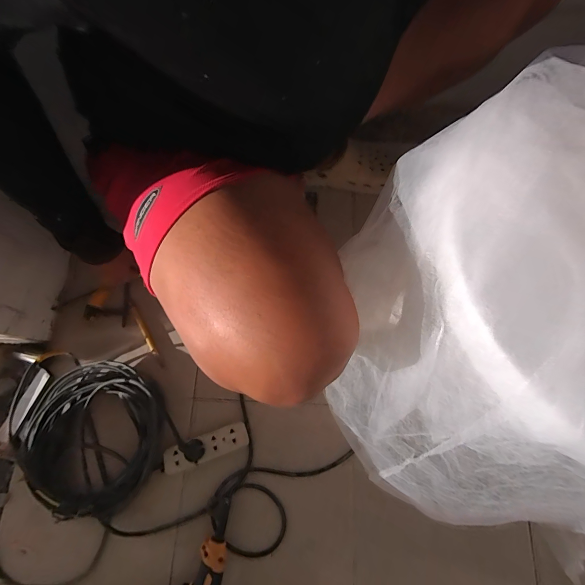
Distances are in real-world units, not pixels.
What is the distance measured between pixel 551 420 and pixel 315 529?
0.491 meters

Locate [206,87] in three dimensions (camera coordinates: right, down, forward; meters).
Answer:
(-0.095, -0.226, 0.349)

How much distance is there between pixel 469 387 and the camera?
0.238 meters

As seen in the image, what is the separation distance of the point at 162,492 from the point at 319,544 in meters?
0.282

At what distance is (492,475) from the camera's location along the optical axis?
262mm

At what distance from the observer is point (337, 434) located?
0.549m

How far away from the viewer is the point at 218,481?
1.797 feet

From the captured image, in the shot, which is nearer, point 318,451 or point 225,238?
point 225,238

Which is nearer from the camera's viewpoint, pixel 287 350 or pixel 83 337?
pixel 287 350

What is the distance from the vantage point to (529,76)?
233mm

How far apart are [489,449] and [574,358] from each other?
0.350ft

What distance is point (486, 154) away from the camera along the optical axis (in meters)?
0.224

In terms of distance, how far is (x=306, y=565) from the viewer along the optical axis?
1.724 feet

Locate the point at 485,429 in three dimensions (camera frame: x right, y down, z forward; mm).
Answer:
(144, 103, 236)

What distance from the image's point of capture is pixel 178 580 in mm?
510

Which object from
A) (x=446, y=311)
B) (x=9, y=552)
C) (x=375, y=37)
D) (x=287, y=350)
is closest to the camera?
(x=287, y=350)

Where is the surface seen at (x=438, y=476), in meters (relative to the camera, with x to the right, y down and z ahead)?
(0.141, 0.177, 0.305)

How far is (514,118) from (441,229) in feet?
0.293

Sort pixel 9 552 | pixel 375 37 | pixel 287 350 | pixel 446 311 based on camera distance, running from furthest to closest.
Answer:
1. pixel 9 552
2. pixel 375 37
3. pixel 446 311
4. pixel 287 350

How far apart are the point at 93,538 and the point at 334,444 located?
436 mm

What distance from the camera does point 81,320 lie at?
24.17 inches

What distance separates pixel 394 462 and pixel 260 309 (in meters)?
0.268

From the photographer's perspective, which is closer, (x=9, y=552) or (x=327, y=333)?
(x=327, y=333)
